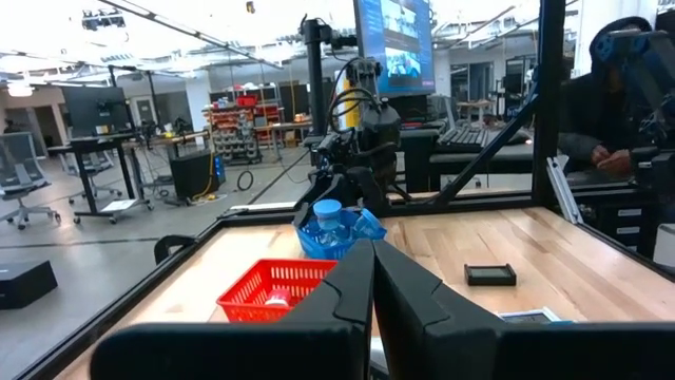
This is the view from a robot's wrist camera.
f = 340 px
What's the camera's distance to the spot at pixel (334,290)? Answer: about 7.0 cm
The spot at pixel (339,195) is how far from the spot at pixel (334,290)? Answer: about 52.2 cm
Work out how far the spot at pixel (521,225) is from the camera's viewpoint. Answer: about 66.7 cm
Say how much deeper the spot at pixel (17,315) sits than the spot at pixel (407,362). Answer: about 185.9 cm
